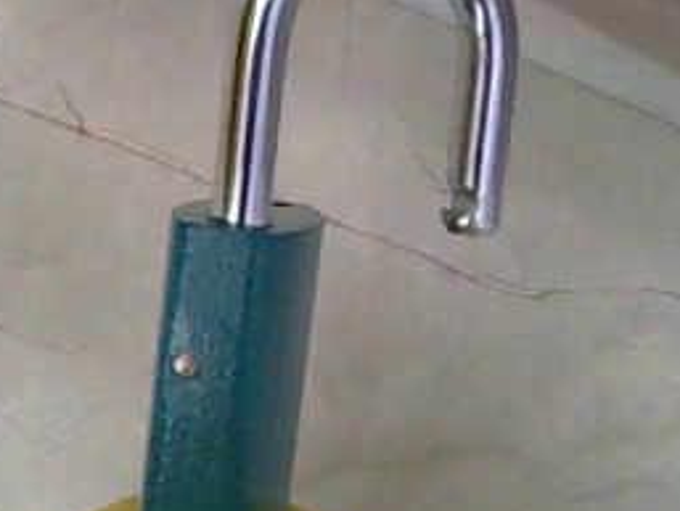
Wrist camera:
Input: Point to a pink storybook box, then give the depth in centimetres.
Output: I can't answer that: there isn't a pink storybook box in the photo.
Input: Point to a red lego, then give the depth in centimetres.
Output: I can't answer that: there isn't a red lego in the photo.
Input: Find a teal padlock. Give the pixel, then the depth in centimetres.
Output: (234, 377), 7.2 cm
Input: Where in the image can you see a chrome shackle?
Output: (273, 59)
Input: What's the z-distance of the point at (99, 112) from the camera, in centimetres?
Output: 13.1 cm or so.
